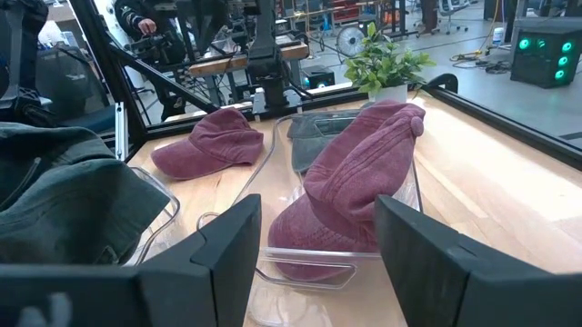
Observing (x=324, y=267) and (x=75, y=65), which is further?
(x=75, y=65)

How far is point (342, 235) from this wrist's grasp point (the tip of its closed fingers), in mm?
154

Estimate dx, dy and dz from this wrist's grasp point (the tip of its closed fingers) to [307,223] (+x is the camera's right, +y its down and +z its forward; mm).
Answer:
(5, 42, 183)

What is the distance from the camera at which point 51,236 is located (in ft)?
0.683

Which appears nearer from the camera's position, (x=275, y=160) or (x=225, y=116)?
(x=275, y=160)

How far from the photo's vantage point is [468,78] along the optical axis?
2.970 metres

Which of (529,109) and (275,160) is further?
(529,109)

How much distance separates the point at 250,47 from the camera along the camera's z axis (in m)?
0.687

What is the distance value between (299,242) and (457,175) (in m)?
0.260

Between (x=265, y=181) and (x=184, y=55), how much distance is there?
1942 mm

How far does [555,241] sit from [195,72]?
76.07 inches

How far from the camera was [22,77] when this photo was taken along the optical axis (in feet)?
2.308

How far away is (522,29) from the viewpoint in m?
2.496

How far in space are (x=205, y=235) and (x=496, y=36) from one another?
4.104m

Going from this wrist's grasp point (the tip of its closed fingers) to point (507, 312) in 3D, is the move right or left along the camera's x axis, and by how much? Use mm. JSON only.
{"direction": "right", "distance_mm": 27}

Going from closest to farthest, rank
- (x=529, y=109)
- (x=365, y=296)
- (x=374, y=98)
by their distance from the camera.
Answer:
(x=365, y=296), (x=374, y=98), (x=529, y=109)

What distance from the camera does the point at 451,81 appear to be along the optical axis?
0.680 m

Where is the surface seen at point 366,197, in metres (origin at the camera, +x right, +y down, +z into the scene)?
(0.054, 0.025, 0.213)

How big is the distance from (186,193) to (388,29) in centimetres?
477.0

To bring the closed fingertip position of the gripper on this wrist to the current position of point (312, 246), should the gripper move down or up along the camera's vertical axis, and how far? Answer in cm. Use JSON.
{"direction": "down", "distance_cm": 6.1}

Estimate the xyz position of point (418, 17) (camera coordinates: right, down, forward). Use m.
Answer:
(1.877, -2.152, 4.329)

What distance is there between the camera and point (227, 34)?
2.076 metres

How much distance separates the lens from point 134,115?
0.750 metres

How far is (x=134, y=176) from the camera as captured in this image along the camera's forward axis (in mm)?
257

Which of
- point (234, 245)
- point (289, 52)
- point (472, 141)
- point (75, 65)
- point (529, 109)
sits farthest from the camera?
point (75, 65)

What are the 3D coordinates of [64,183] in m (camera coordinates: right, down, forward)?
(-0.167, 0.015, 0.213)

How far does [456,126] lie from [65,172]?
0.579 meters
